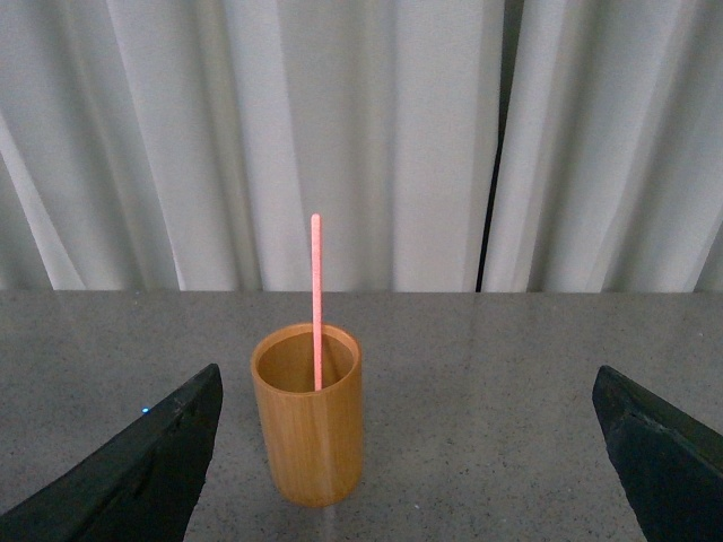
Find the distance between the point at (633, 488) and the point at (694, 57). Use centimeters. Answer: 62.7 centimetres
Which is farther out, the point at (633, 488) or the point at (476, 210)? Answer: the point at (476, 210)
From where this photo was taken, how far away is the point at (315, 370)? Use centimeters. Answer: 35.6 centimetres
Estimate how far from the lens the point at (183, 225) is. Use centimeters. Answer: 60.0 centimetres
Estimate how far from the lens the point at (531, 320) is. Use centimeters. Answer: 58.8 centimetres
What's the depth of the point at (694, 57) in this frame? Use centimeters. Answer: 52.3 centimetres
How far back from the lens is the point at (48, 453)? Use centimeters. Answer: 41.4 centimetres
